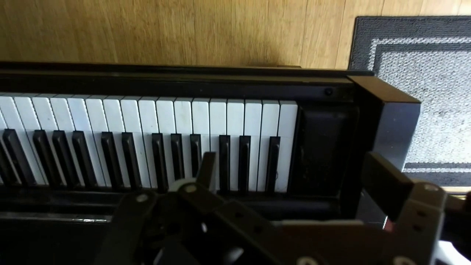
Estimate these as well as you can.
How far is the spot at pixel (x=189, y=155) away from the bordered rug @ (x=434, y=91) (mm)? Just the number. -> 1102
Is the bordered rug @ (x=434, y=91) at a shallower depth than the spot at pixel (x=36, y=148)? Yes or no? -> no
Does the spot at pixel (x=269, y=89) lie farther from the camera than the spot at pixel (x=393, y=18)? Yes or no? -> no
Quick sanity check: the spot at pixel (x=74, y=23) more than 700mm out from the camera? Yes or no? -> yes
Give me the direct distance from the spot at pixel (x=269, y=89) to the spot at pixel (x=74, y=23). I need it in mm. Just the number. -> 995
